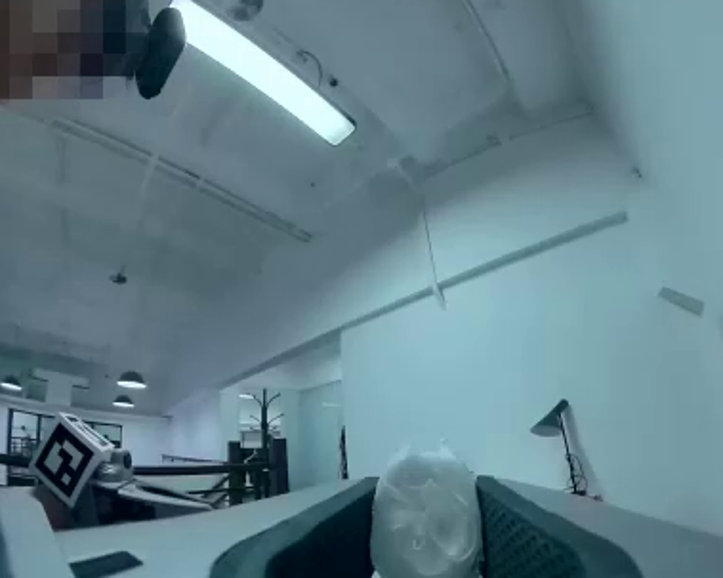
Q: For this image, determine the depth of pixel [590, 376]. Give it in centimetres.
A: 109.0 centimetres.
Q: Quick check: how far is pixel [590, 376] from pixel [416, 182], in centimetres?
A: 202.4 centimetres.
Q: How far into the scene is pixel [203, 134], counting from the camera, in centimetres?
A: 240.5 centimetres.
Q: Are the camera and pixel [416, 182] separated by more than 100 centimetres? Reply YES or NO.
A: YES.
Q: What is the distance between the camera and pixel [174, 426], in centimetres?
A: 669.9 centimetres.
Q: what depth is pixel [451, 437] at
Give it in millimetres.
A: 1521 millimetres.
